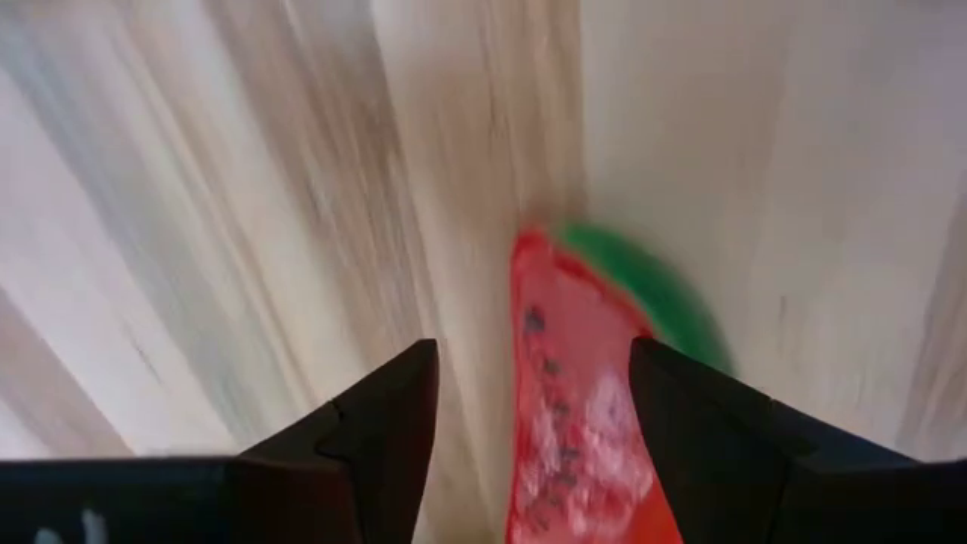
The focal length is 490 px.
Prompt: How far sideways, vertically and forward or back is the watermelon slice at 596,293 from the tool tip? (Unit: mm) Answer in a sentence.
Response: Using the gripper's own axes, the move from the fingertips to the watermelon slice at 596,293 is 18 mm to the right, 7 mm up and 24 mm forward.

Prompt: Am I, at my fingertips, closer than 30 mm to the green rind at 680,318? Answer yes or no.
Response: no

